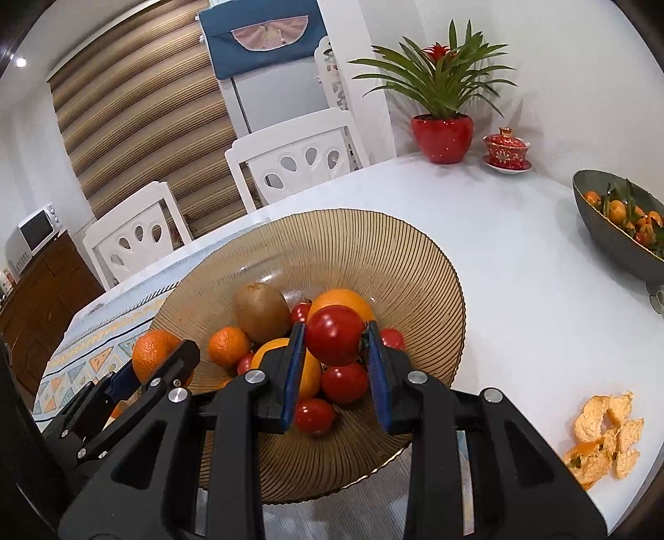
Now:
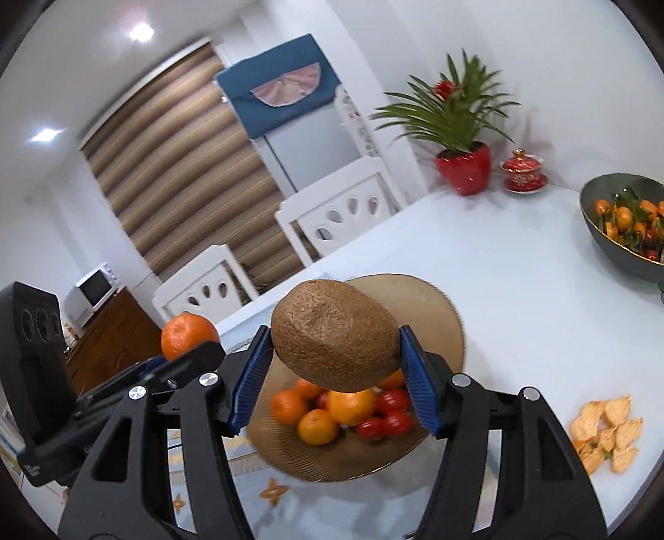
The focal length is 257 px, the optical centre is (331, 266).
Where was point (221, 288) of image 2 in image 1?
[155, 230]
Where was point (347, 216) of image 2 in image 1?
[303, 166]
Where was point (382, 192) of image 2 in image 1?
[345, 147]
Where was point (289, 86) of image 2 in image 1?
[271, 32]
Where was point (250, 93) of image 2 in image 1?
[230, 33]
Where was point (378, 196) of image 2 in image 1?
[340, 150]
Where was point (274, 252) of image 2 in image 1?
[220, 206]
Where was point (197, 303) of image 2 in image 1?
[128, 246]
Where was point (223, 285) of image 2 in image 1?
[157, 228]
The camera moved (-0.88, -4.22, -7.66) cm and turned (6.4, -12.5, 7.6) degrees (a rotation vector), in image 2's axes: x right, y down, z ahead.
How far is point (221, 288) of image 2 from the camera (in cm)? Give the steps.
Same point in image 1: (155, 230)
Lens distortion: too large to triangulate
Depth by eye ~ 81.7 cm
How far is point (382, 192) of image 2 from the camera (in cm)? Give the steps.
Same point in image 1: (345, 147)
Lens distortion: too large to triangulate
Depth by eye ~ 75.7 cm
